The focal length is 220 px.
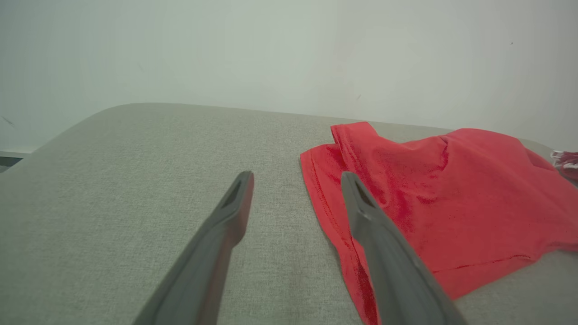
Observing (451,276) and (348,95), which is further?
(348,95)

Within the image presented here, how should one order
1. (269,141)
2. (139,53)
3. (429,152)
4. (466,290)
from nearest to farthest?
(466,290), (429,152), (269,141), (139,53)

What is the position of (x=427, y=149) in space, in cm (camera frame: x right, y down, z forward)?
(15.0, -2.4, 23.5)

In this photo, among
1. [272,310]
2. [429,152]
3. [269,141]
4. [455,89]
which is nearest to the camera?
[272,310]

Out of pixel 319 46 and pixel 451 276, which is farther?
pixel 319 46

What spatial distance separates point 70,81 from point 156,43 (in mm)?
266

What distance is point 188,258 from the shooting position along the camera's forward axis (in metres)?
0.065

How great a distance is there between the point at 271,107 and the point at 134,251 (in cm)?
51.3

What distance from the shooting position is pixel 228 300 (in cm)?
15.7

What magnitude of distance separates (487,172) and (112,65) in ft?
2.546

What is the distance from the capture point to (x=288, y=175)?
0.854ft

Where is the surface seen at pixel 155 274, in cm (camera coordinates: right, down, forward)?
(-10.4, 7.9, 16.4)

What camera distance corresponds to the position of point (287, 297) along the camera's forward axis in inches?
6.44

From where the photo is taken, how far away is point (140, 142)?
0.973ft

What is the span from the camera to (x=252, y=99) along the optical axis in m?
0.604

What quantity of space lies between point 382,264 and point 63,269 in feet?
0.756

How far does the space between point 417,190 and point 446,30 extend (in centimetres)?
54.0

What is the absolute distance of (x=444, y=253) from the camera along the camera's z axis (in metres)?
0.201

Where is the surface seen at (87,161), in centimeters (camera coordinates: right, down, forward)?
(-25.0, -1.2, 26.0)

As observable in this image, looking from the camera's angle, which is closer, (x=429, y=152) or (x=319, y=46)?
(x=429, y=152)

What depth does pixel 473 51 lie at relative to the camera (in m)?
0.552

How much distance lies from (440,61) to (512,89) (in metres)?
0.268

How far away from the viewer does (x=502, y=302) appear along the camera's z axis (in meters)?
0.174
